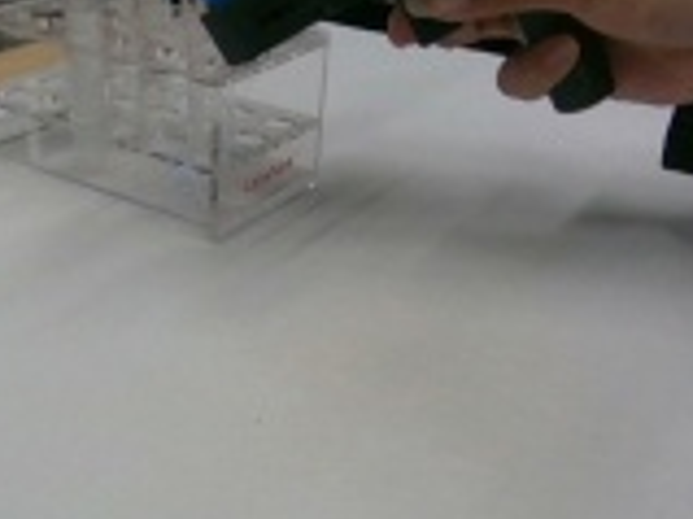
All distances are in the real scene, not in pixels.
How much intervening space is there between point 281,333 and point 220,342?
0.02 meters

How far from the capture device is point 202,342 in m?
0.33

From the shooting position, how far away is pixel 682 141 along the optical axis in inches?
17.36

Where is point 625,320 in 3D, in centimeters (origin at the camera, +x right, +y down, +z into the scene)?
(9.9, 2.3, 37.0)

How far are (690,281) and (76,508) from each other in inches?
10.32

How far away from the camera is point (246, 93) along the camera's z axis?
388 mm

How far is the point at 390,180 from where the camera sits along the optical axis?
0.47 metres

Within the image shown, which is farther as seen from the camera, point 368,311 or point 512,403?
point 368,311

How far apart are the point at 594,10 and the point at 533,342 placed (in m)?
0.12

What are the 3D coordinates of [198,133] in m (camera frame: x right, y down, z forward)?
(-0.061, -0.052, 0.387)

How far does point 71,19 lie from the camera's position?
0.40 m

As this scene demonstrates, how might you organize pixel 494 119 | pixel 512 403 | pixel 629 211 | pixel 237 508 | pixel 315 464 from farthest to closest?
pixel 494 119
pixel 629 211
pixel 512 403
pixel 315 464
pixel 237 508

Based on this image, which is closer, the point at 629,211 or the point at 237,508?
the point at 237,508

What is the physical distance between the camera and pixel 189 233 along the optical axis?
402 mm

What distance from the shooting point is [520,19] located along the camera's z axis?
376 mm

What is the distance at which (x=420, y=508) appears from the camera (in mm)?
267

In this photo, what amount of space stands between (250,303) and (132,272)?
5.0cm

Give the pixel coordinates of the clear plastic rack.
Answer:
(202,163)
